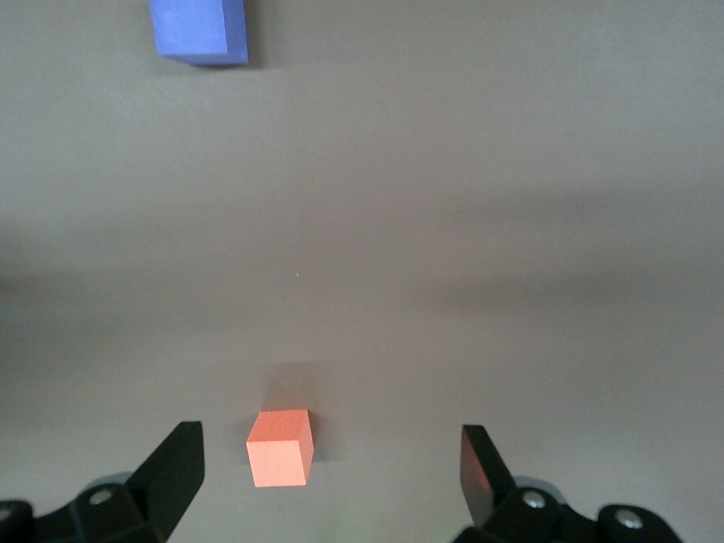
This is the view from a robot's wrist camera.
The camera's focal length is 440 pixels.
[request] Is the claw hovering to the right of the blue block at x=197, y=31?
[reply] yes
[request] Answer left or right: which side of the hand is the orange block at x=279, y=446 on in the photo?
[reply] left
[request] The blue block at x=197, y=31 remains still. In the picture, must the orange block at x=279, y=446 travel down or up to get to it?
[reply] up
